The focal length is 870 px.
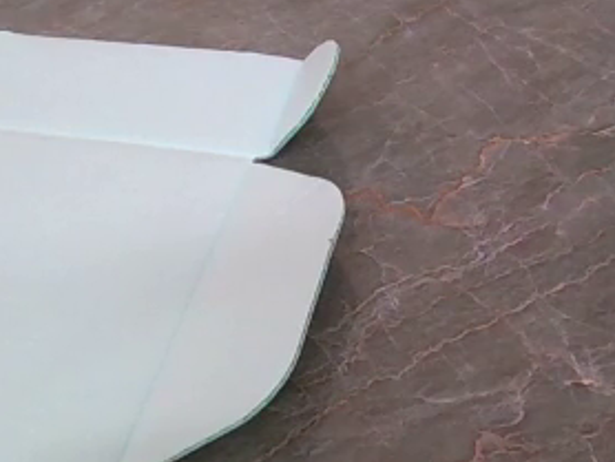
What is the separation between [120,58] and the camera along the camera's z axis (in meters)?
0.29

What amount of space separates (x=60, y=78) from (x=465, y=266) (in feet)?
0.49

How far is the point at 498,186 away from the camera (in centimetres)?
23.3

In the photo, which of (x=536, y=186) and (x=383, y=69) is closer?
(x=536, y=186)

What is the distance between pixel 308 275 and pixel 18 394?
71 mm

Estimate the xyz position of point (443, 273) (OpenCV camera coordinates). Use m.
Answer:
(0.034, 0.011, 0.214)

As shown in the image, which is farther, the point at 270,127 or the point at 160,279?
the point at 270,127

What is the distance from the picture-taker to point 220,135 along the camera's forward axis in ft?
0.86

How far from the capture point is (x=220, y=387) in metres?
0.20

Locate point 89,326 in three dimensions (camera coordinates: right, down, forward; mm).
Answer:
(-52, 23, 216)

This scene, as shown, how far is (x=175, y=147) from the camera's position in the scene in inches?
10.21

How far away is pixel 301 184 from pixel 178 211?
0.115ft

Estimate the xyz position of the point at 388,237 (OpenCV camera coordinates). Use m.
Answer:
(0.021, 0.002, 0.225)

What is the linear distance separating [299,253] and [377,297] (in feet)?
0.07

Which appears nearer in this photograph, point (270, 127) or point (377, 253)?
point (377, 253)

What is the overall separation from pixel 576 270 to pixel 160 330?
4.04 inches

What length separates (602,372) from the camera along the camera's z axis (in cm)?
18.7

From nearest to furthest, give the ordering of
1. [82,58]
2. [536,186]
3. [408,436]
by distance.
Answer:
[408,436], [536,186], [82,58]

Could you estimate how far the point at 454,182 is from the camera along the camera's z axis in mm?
236

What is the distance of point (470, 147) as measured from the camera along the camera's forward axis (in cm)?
24.6

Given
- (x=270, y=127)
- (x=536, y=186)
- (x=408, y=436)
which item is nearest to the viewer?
(x=408, y=436)

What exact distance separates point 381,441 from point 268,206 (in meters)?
0.08

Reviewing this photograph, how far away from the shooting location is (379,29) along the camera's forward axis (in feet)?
0.96
